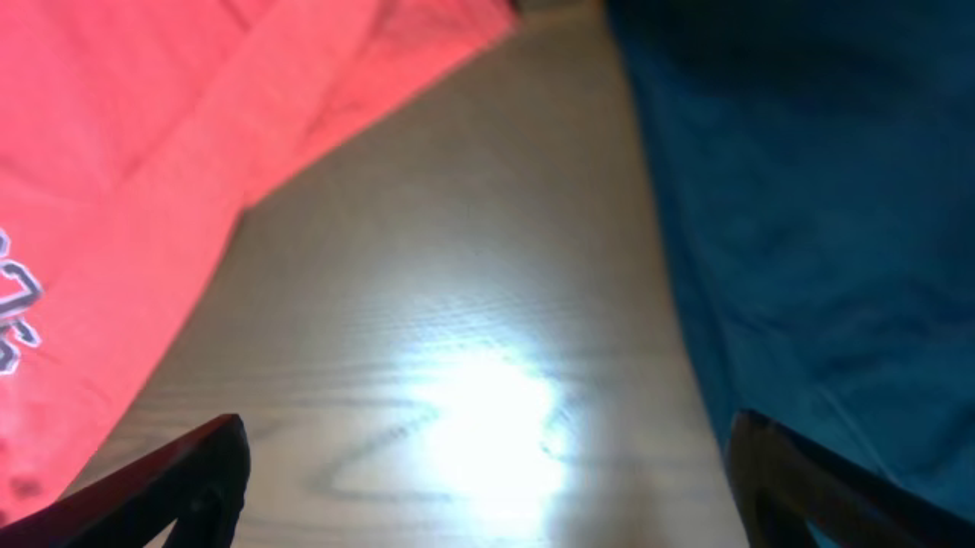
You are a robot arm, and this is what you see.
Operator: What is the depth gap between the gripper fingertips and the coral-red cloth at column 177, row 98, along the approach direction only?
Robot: Approximately 20.0 centimetres.
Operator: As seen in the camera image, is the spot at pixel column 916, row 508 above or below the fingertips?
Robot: Below.
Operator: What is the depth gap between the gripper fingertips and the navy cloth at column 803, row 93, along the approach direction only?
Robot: Approximately 14.3 centimetres.
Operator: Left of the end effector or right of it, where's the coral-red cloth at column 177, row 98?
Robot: Left.
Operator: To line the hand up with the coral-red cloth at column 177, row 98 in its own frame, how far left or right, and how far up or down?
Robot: 16.2 centimetres to the left / 4.7 centimetres up.
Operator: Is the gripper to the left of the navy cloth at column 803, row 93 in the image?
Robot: Yes.
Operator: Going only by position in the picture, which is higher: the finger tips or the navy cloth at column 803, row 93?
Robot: The navy cloth at column 803, row 93.
